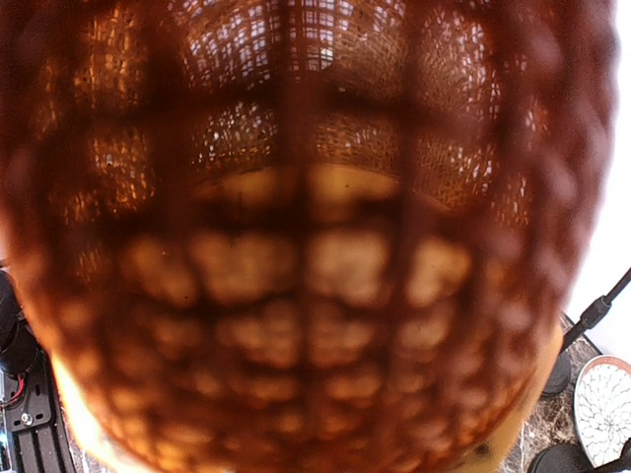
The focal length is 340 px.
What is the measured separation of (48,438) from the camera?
252mm

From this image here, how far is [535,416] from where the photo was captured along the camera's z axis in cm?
32.5

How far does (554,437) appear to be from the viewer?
30.1 centimetres
